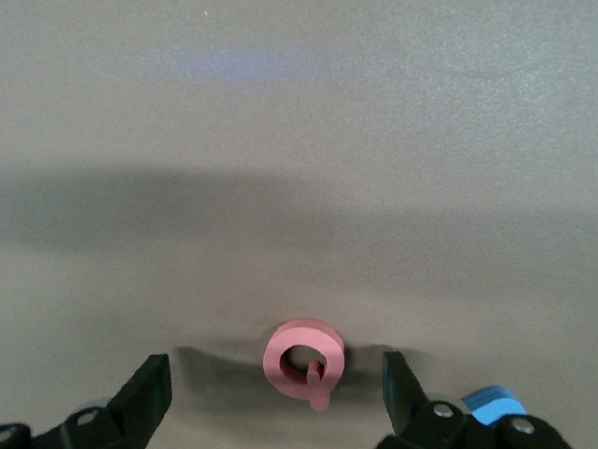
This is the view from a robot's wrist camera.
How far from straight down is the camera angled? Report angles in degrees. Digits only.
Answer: 13
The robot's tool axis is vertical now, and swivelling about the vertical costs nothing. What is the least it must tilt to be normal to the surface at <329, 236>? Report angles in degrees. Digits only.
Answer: 0
